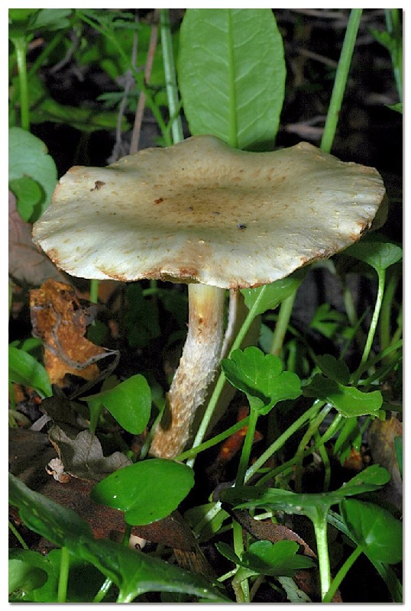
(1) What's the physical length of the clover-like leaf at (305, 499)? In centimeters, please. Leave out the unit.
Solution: 3.7
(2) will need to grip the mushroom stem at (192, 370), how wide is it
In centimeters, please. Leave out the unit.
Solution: 1.0
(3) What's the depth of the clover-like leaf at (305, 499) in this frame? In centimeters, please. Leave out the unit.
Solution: 21.2
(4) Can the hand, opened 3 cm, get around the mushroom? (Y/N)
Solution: N.
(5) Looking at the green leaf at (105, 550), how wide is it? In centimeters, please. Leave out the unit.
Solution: 2.1
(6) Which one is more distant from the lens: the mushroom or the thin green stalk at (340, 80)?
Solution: thin green stalk
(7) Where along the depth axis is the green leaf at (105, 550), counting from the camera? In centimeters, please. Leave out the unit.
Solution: 19.9
